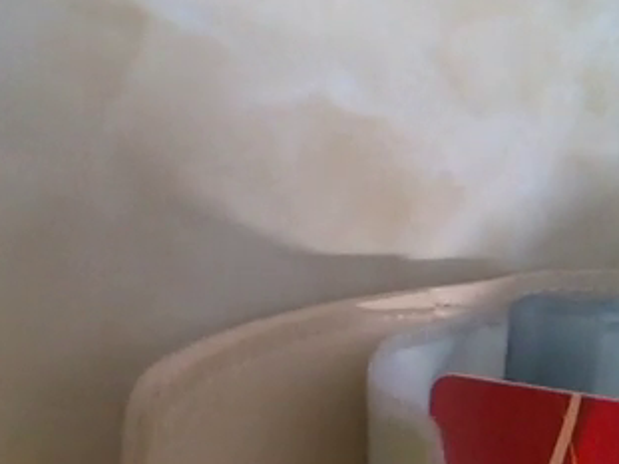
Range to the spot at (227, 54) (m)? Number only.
0.097
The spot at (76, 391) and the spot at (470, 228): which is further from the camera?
spot at (470, 228)
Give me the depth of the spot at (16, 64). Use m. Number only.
0.083
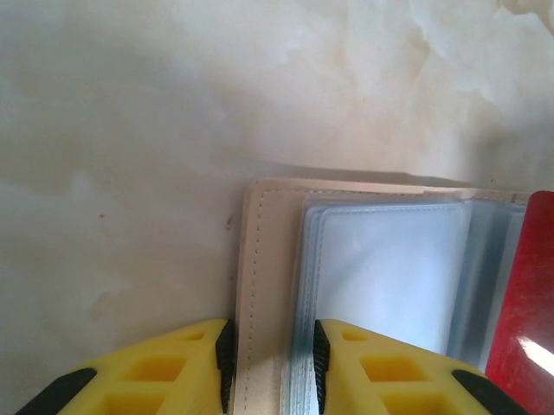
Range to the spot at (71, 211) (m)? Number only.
0.073
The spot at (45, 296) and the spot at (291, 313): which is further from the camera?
spot at (291, 313)
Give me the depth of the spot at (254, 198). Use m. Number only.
0.086
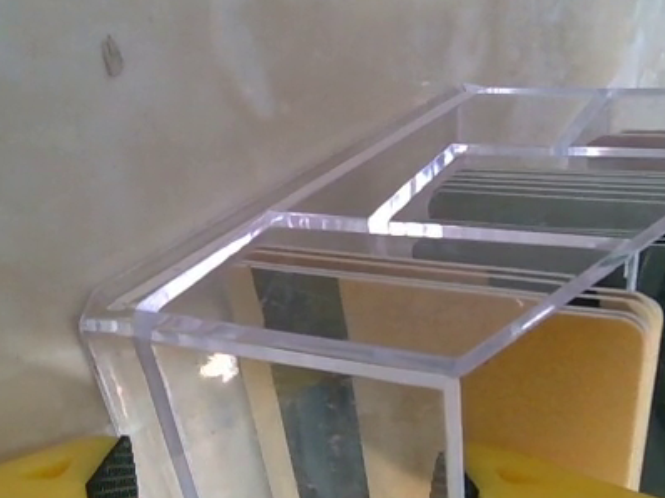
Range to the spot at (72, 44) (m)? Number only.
0.075
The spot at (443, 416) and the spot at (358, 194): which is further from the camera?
spot at (358, 194)
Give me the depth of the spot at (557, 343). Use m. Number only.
0.080
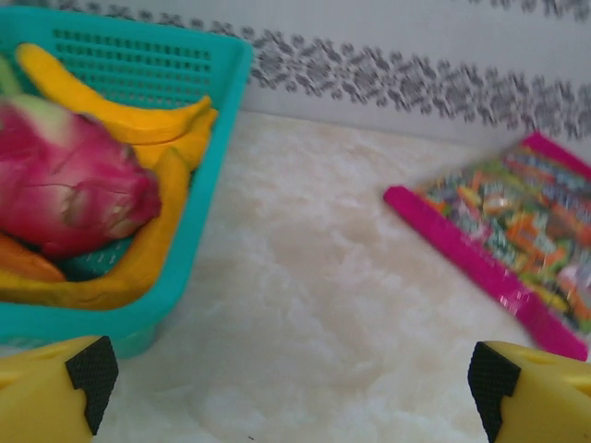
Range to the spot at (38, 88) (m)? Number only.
0.337
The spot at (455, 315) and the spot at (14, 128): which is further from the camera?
spot at (455, 315)
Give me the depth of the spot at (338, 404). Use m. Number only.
0.239
